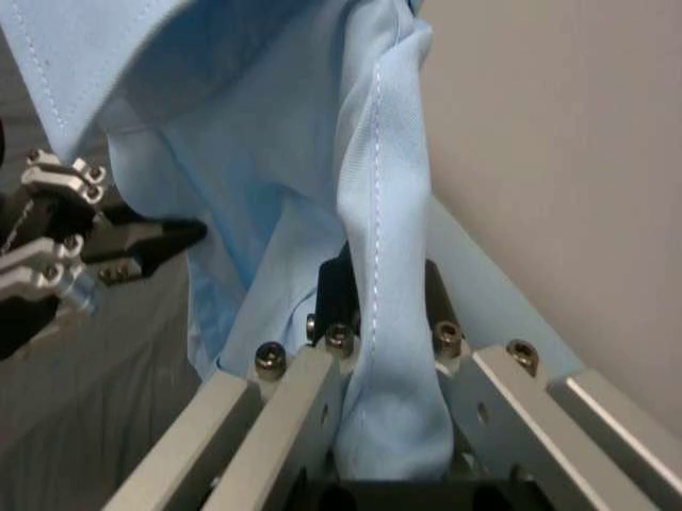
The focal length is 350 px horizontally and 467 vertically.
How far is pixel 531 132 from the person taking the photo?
523mm

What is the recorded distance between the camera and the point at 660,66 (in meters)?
0.407

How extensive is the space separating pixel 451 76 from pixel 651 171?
0.295 m

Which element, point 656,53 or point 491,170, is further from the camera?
point 491,170

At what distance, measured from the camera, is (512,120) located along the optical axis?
537 millimetres

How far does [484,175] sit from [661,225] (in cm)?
23.8

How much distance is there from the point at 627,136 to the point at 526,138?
0.122m

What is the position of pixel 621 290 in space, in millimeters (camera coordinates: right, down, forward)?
(417, 36, 504)

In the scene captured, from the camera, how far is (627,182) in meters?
0.461

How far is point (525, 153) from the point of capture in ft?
1.766

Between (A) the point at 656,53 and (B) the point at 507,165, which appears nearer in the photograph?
(A) the point at 656,53

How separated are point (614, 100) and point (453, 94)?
0.225 meters

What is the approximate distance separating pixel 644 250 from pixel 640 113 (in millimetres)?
141

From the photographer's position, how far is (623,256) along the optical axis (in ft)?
1.604

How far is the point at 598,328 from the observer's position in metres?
0.543

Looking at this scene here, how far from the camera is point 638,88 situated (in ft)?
1.394

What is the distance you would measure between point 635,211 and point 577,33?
19.6 centimetres

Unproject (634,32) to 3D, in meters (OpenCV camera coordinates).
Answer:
(0.355, -0.203, 0.411)

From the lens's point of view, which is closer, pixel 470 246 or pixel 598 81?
pixel 598 81

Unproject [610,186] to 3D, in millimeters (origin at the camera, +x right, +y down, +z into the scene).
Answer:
(377, -74, 475)

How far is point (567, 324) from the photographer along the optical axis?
572mm
